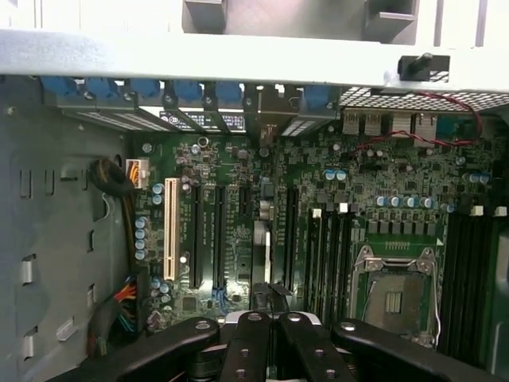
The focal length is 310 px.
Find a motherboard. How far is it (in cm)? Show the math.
Pixel: (324, 218)
Endpoints: (135, 224), (447, 238)
Span in pixels = √((447 − 135)² + (238 − 224)²) = 312 px
True span ≈ 27.3 cm
Distance = focal length × true span / span in pixels = 310 × 27.3 / 312 = 27.1 cm
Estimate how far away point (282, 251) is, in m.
0.27
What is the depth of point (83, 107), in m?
0.16
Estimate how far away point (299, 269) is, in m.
0.28
